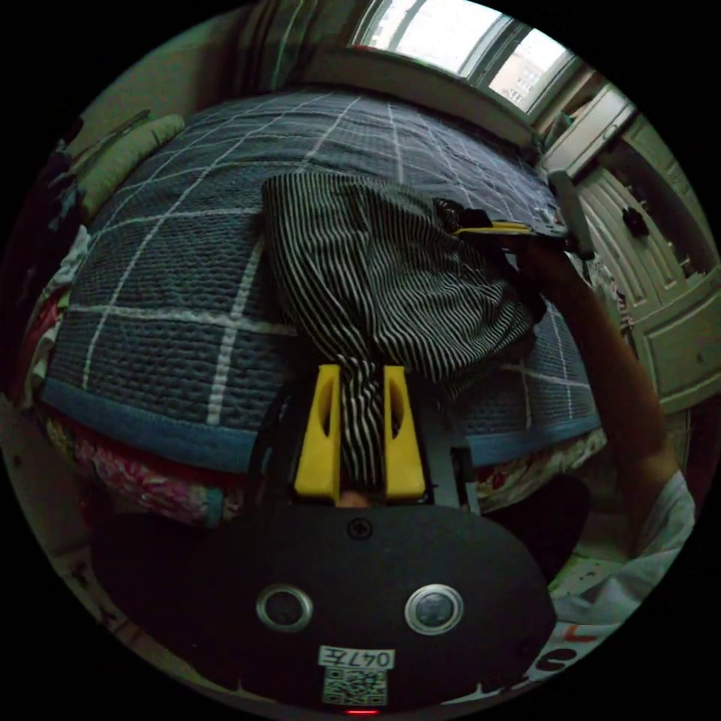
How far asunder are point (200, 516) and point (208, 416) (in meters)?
0.12

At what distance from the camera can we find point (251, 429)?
19.8 cm

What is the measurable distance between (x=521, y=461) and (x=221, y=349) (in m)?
0.48

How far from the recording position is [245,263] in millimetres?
241

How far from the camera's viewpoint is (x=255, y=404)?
207 mm

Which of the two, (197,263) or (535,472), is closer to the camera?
(197,263)

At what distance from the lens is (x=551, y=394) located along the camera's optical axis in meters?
0.35

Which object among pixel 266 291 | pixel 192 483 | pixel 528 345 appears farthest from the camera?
pixel 528 345

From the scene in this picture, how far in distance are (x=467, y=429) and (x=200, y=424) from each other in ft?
1.07

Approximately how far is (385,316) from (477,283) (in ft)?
0.62

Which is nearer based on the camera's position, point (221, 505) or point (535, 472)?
point (221, 505)

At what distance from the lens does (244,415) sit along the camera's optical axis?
200mm

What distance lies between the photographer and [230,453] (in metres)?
0.18

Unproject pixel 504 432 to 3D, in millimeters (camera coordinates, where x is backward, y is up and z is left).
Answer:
(-278, -104, -221)

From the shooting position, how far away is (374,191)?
0.836 feet

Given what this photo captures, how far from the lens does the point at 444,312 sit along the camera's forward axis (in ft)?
0.85

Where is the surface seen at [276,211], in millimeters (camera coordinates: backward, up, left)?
(-229, 210, 117)

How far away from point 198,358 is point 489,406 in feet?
1.28

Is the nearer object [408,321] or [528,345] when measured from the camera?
[408,321]

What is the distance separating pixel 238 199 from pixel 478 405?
52.7cm

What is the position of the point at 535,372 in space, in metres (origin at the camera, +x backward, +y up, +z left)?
(-0.349, -0.012, -0.355)

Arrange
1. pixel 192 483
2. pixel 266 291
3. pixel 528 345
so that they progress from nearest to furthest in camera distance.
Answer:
pixel 192 483 → pixel 266 291 → pixel 528 345

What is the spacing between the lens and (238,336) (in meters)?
0.22
